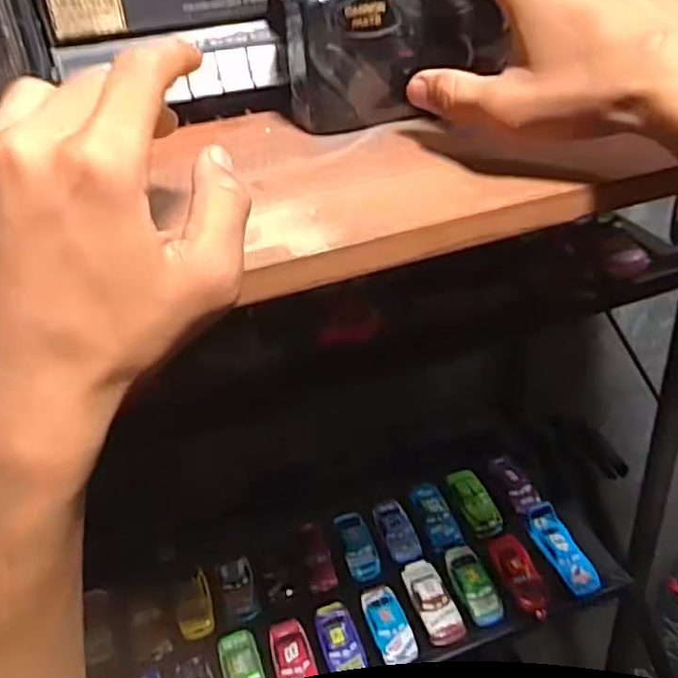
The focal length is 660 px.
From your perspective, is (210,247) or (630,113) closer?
(210,247)

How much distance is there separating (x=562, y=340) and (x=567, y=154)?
51.3 cm

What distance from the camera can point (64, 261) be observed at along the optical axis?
18.8cm

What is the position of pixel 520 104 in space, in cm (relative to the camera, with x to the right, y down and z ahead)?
(7.2, -9.3, 26.1)

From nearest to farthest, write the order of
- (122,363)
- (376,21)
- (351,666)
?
(122,363) < (376,21) < (351,666)

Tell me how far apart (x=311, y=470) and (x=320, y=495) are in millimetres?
32

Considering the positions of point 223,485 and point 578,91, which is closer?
point 578,91

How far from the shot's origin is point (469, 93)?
0.276 meters

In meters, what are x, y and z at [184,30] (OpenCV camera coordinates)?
(-0.079, -0.158, 0.338)

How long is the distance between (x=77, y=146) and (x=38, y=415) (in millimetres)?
79

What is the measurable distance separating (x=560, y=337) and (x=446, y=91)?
54.2 cm

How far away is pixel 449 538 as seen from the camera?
0.705 metres

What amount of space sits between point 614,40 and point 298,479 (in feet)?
2.274

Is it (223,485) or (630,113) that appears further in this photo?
(223,485)

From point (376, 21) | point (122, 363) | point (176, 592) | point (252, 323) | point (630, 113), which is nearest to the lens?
point (122, 363)

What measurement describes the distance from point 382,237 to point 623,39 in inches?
4.42

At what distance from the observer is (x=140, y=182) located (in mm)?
194

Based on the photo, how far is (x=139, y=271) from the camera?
0.641 ft

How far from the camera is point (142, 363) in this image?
0.205 metres

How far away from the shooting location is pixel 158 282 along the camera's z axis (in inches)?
7.81

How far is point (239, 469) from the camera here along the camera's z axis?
0.843 m

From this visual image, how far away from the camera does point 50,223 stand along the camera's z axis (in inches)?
7.34

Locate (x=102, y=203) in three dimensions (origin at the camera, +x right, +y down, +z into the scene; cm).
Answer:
(-6.7, -3.8, 18.7)
